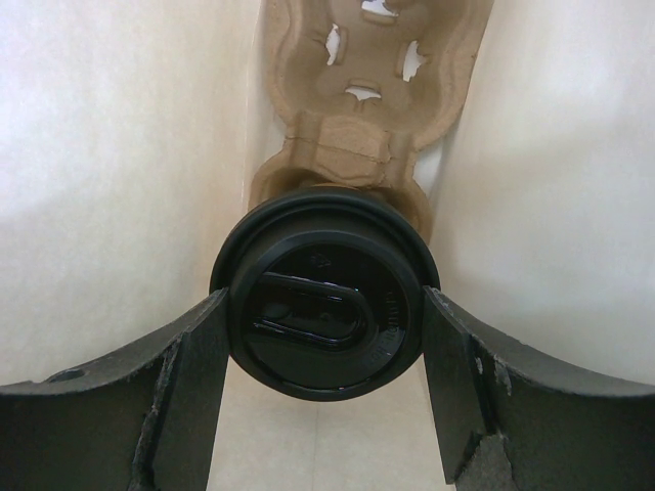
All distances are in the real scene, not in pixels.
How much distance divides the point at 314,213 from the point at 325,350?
0.050 m

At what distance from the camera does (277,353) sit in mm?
144

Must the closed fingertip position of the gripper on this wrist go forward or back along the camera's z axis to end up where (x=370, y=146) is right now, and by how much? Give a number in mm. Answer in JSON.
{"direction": "forward", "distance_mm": 30}

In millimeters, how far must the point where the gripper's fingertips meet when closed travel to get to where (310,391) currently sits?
36

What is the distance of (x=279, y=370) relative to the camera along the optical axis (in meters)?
0.147

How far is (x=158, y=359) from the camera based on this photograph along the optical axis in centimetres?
8.0

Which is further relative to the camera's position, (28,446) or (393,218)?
(393,218)

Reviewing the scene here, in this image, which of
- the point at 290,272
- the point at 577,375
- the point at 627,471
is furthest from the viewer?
the point at 290,272

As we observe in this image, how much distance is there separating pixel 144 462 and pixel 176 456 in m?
0.015

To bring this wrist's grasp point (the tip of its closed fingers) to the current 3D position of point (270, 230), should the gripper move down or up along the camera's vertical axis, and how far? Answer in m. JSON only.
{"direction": "up", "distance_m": 0.024}

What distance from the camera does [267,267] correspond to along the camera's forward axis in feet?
0.437

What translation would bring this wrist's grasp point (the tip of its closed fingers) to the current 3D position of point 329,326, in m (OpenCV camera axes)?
(0.000, 0.010, -0.005)

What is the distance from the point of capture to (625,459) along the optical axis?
0.048 m

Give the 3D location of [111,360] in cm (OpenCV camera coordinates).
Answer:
(-4.6, 2.3, 8.2)

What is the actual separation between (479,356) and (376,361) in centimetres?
6.5

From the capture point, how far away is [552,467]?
0.062m

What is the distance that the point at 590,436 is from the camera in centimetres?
5.2

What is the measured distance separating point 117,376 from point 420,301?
0.098 metres

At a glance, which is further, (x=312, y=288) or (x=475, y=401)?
(x=312, y=288)

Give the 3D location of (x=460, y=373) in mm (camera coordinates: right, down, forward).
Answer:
(31, 31, 99)

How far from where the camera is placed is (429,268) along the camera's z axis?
144 millimetres

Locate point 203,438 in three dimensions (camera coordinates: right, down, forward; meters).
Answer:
(-0.034, 0.050, 0.103)

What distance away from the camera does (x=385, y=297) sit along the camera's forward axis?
140 millimetres

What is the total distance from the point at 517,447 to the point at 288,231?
90mm

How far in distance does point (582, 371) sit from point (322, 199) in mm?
91

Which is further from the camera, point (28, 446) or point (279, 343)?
point (279, 343)

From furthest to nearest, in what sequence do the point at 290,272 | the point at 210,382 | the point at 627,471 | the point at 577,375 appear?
1. the point at 290,272
2. the point at 210,382
3. the point at 577,375
4. the point at 627,471
